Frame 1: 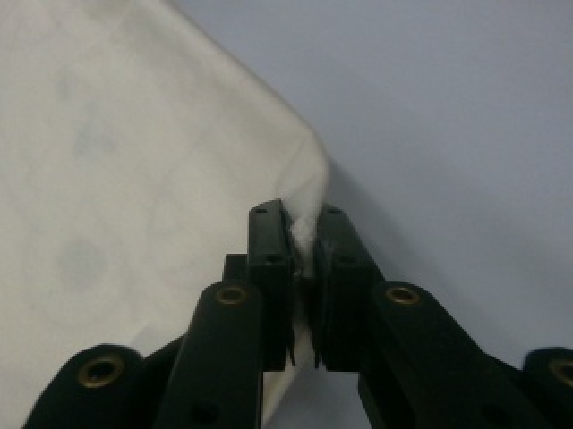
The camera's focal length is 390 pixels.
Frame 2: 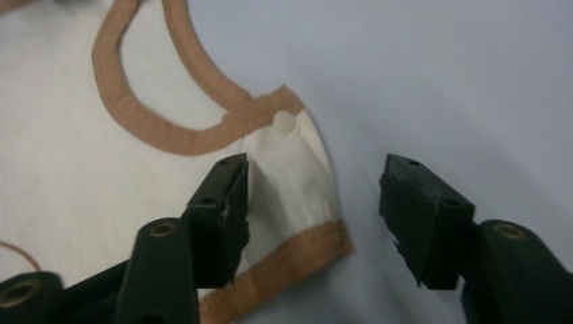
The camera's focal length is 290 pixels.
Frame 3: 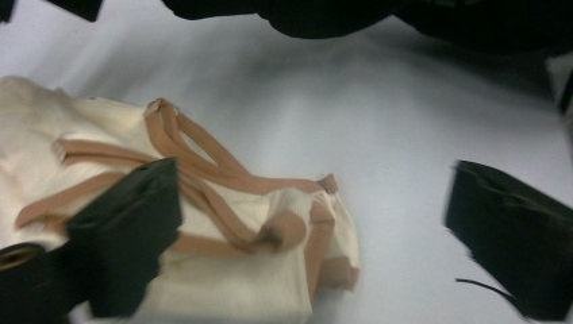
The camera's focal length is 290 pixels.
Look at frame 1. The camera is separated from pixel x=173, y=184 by 15.4 cm.
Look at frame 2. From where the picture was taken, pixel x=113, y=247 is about 10.4 cm away.
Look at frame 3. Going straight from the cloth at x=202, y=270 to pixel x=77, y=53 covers 22.5 cm.
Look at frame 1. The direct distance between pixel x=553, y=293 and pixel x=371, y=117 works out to 9.7 cm.
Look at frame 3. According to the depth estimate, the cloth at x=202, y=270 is 15.2 cm from the camera.
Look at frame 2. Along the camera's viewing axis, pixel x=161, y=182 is 11.4 cm out.
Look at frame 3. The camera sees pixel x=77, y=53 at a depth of 25.0 cm.
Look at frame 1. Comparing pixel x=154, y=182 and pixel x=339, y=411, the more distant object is pixel x=154, y=182.
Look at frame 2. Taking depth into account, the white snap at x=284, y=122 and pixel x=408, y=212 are 4.9 cm apart.
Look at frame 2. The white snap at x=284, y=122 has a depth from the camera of 10.1 cm.
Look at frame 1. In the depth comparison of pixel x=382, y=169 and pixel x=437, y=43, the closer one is pixel x=382, y=169.
